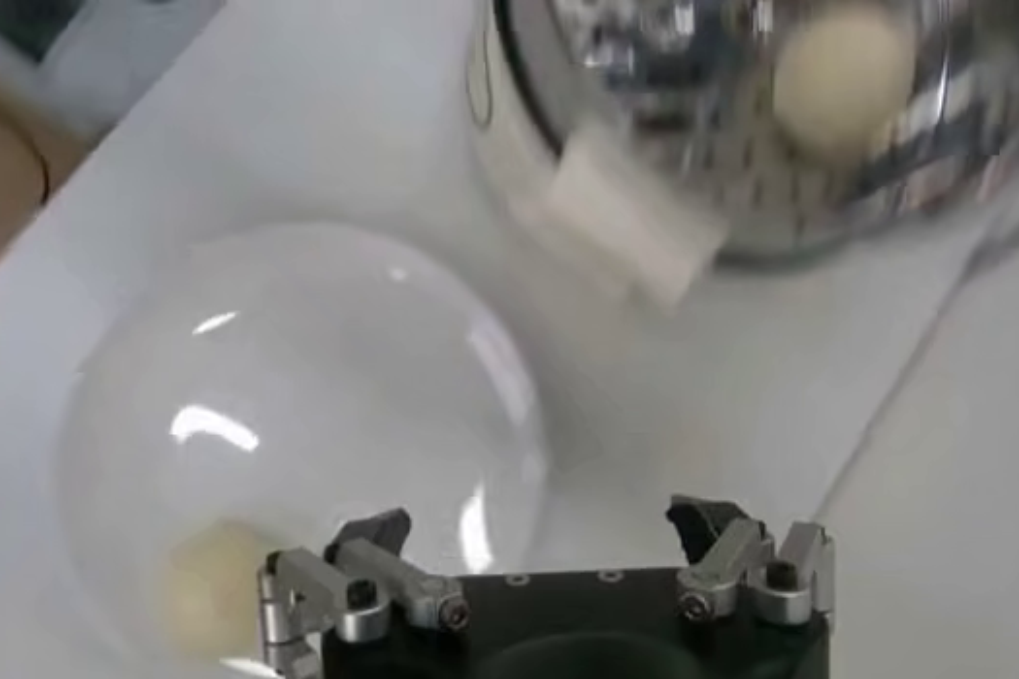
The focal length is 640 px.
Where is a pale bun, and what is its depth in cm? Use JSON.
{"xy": [208, 581], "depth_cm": 41.7}
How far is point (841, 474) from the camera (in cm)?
55.2
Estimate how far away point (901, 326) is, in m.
0.568
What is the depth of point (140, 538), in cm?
41.5
